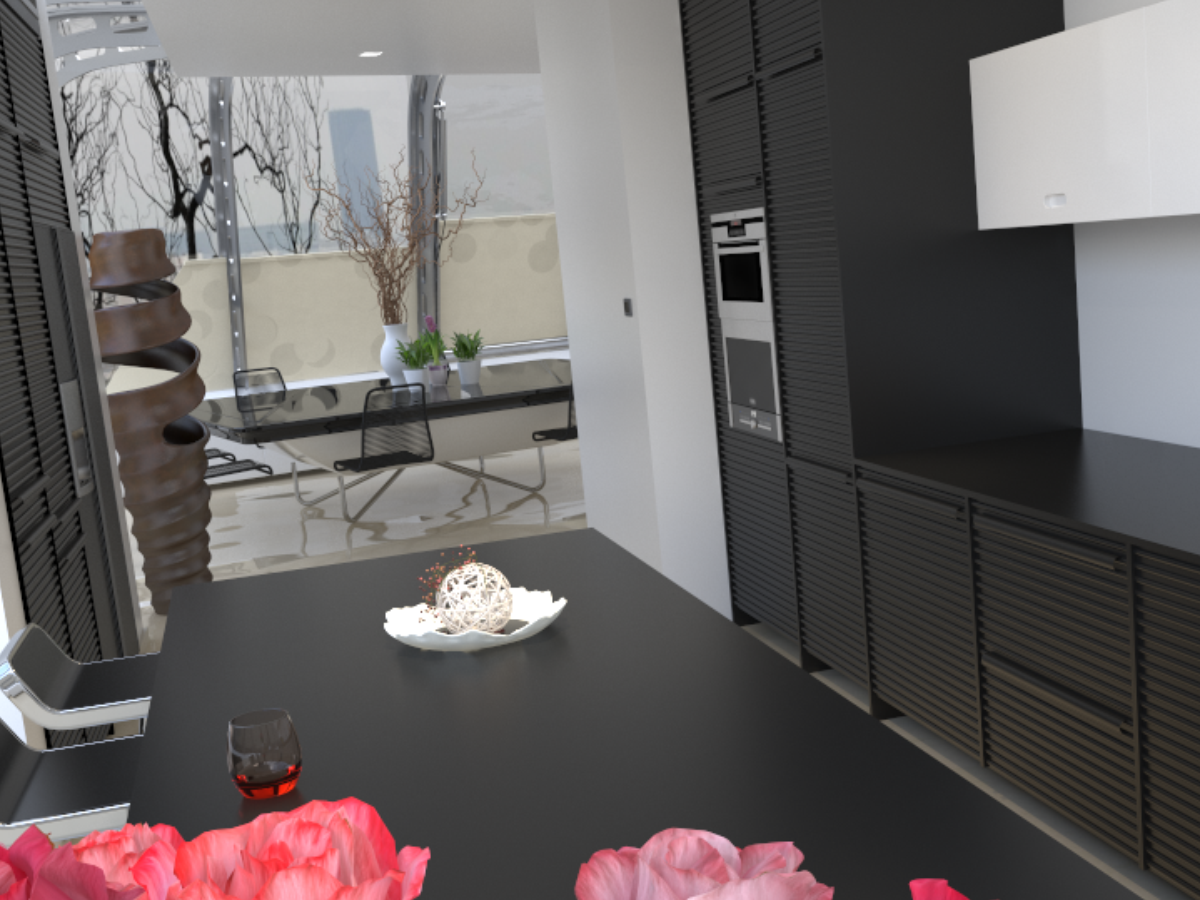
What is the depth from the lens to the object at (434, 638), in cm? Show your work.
Opposite edges: (385, 630), (567, 600)
Real span across the view ~ 34.7 cm
Apparent span = sqrt((567 - 385)**2 + (630 - 600)**2) = 184 px
Focal length ~ 1480 px
Depth = focal length * real span / apparent span = 1480 * 34.7 / 184 = 279.1 cm
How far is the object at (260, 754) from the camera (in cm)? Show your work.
Opposite edges: (263, 709), (263, 799)
Real span across the view ~ 12.3 cm
Apparent span = 799 - 709 = 90 px
Depth = focal length * real span / apparent span = 1480 * 12.3 / 90 = 202.3 cm
